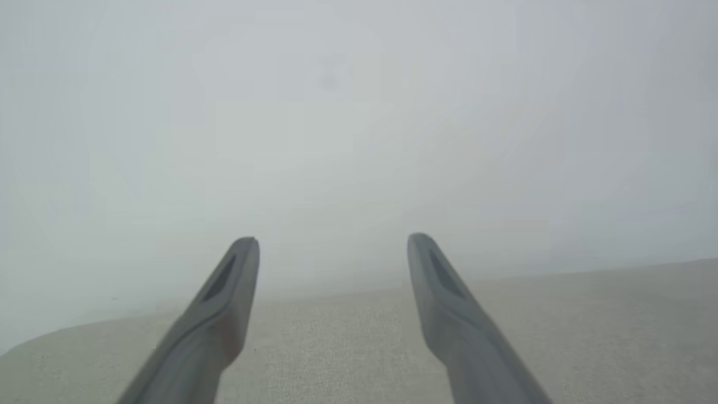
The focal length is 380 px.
- i need the depth for pixel (74, 225)
1. 56.3 cm 2. 85.7 cm
- 1. 56.3 cm
- From this vantage point, how far off is pixel (206, 154)?
1. 221.6 cm 2. 110.6 cm 3. 444.0 cm 4. 55.2 cm
- 4. 55.2 cm
- Pixel (460, 58) vs pixel (625, 390): is the first one nearer the camera?
1. Yes 2. No
- 2. No
- Can you tell how far pixel (278, 48) is from the camera?
1. 128.5 cm 2. 52.1 cm 3. 33.2 cm 4. 81.8 cm
- 2. 52.1 cm
- Which of the two, pixel (376, 244) or pixel (118, 108), is further from the camera?
1. pixel (376, 244) 2. pixel (118, 108)
- 1. pixel (376, 244)
- Not the pixel distance, the real one: how far is pixel (206, 154) from pixel (625, 390)?
1. 35.3 cm 2. 55.9 cm 3. 22.3 cm
- 2. 55.9 cm
